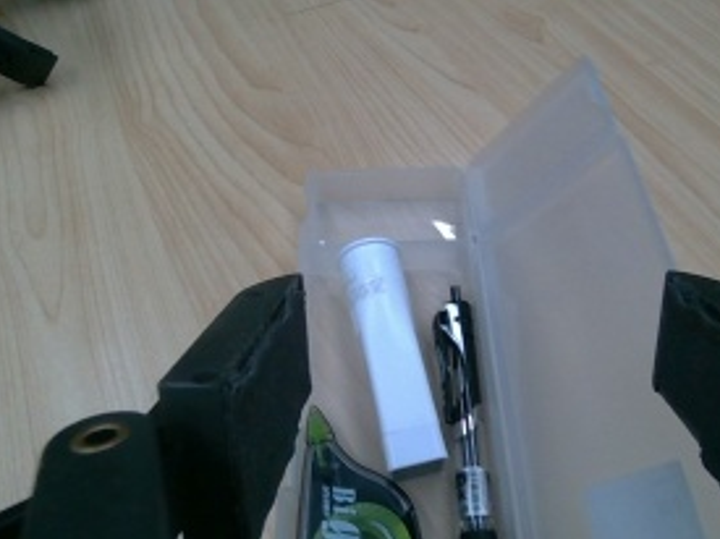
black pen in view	yes
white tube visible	yes
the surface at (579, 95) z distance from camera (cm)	21
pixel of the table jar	not found
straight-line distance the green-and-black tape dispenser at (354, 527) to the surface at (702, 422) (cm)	12
